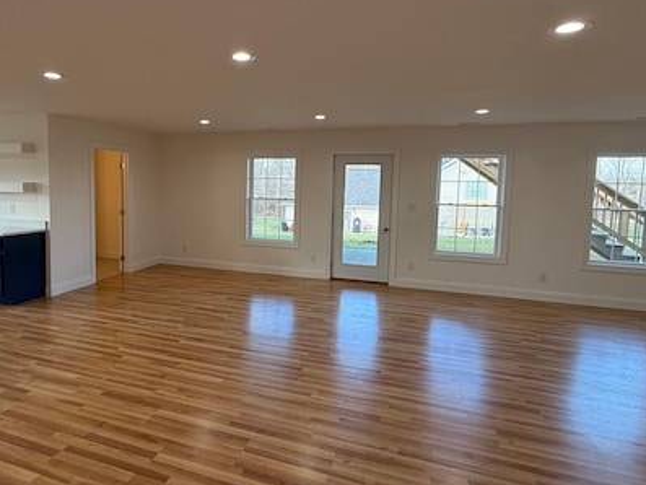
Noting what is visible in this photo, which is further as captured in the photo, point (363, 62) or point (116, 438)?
point (363, 62)

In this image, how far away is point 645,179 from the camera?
628cm

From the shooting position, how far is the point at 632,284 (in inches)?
250

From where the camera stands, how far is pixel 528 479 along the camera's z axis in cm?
260

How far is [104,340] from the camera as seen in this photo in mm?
3938

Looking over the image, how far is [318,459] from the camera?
2.55 meters

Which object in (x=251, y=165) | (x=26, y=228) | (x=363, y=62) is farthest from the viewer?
(x=251, y=165)

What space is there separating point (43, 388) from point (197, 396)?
1167mm

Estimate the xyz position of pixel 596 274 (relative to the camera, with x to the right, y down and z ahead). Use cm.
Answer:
(354, 38, 640)

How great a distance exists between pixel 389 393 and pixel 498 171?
428 cm

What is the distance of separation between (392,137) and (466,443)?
15.6 ft

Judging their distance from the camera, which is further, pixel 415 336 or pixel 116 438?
pixel 415 336

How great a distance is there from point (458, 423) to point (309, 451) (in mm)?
1059

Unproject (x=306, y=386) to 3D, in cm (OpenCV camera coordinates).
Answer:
(-17, 109, 341)

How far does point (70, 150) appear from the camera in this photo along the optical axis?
5.27 metres

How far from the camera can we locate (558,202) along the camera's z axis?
6.35 metres

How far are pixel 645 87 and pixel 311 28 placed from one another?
3182mm

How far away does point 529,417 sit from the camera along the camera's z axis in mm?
3257

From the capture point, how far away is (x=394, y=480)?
2.45 m

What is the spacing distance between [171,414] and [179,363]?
0.80 metres

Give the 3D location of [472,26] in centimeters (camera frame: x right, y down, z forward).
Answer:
(78, -118, 240)

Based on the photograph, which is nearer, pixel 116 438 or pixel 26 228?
pixel 116 438

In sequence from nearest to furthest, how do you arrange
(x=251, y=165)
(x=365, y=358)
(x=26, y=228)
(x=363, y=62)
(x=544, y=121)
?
1. (x=363, y=62)
2. (x=365, y=358)
3. (x=26, y=228)
4. (x=544, y=121)
5. (x=251, y=165)
